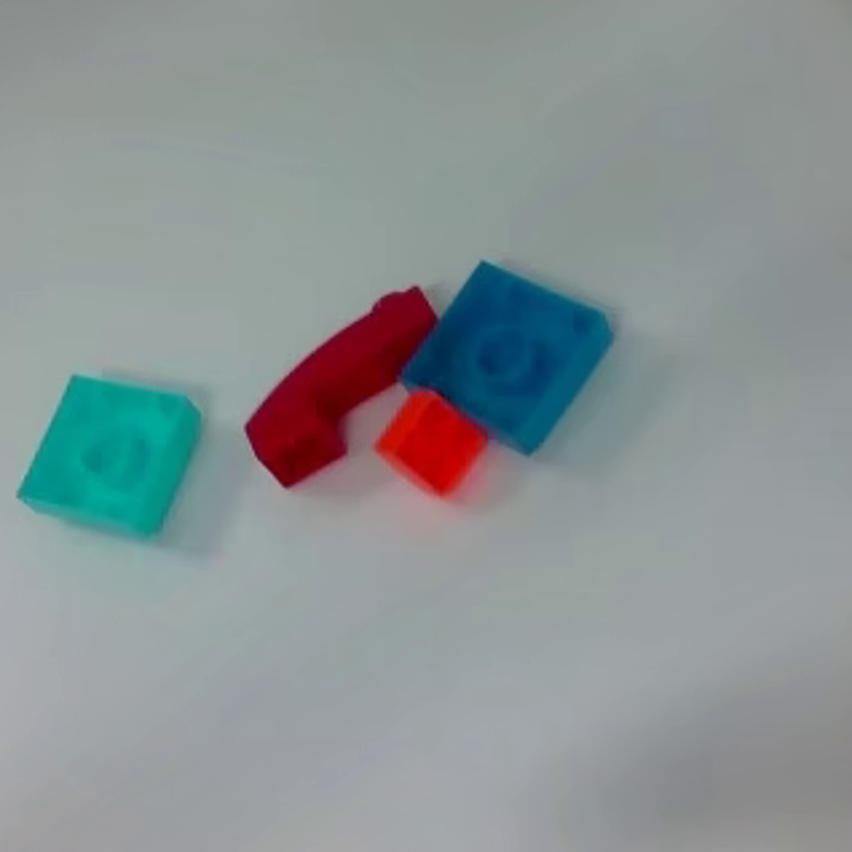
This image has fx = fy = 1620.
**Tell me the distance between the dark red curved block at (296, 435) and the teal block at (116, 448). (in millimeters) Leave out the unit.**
46

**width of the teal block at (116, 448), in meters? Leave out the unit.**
0.033

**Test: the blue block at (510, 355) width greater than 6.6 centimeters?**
No

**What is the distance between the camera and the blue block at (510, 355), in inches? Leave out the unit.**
13.1

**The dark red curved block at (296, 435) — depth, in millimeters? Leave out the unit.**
338

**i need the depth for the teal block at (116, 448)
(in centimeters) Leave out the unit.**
36.0

